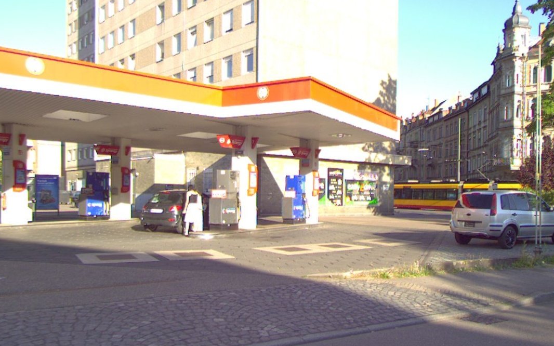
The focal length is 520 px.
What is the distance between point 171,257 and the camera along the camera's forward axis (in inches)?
441

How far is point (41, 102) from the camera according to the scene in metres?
14.4

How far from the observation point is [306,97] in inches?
574

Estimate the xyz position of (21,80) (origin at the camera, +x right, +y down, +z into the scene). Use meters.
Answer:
(-6.05, -2.09, 12.40)

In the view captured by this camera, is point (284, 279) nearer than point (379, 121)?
Yes

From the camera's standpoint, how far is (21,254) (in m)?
11.0

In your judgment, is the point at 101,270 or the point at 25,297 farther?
the point at 101,270

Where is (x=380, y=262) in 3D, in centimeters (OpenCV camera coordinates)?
(222, 186, 1096)

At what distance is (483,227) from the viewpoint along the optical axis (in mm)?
13730

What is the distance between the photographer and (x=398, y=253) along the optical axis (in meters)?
12.3

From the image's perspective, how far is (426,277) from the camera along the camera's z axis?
918 cm

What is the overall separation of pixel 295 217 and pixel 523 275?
38.1 feet

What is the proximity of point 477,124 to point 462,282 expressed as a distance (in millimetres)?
75395

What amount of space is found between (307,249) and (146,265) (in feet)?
14.5

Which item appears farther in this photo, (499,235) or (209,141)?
(209,141)

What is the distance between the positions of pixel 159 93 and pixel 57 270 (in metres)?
6.93

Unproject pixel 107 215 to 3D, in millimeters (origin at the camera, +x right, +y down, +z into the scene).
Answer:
(-7097, 1719, 21663)

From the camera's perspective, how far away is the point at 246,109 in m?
15.7

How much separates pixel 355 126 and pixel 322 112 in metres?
3.09

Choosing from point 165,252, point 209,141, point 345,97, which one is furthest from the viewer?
point 209,141

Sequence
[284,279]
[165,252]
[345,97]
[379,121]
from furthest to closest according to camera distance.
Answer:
[379,121], [345,97], [165,252], [284,279]

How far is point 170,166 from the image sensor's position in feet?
117

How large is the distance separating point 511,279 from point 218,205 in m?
9.63
